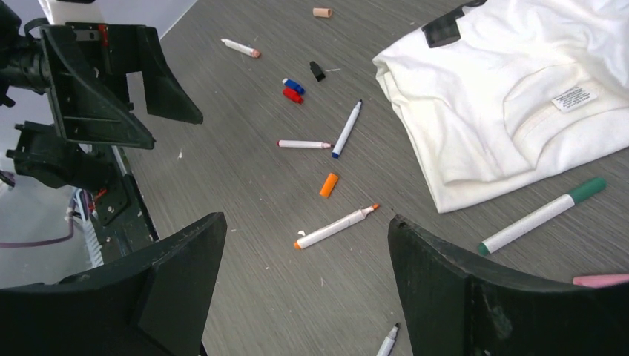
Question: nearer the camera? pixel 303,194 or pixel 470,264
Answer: pixel 470,264

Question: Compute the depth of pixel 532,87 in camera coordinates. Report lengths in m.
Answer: 0.319

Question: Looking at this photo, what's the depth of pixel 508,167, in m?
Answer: 0.304

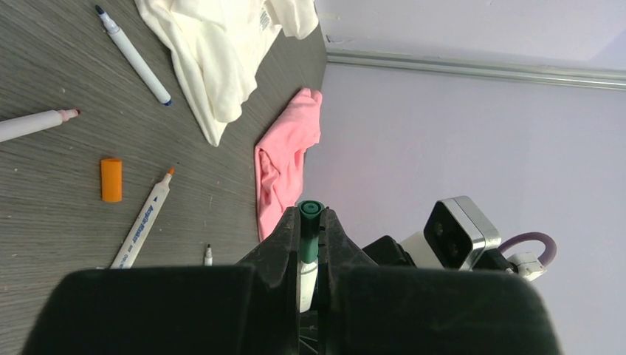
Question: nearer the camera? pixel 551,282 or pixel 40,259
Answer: pixel 40,259

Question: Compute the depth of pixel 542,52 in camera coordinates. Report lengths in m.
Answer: 0.688

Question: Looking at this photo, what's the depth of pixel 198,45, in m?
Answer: 0.277

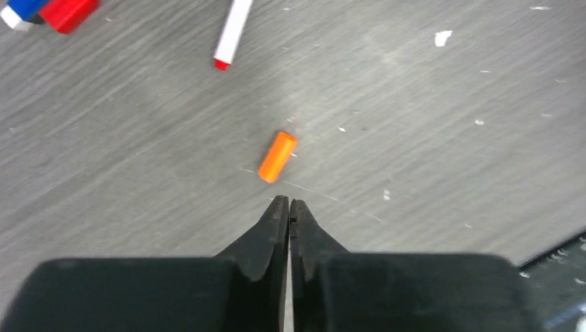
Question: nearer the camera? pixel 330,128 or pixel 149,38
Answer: pixel 149,38

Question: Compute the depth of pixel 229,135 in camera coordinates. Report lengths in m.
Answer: 0.206

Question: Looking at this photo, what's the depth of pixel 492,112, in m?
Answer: 0.224

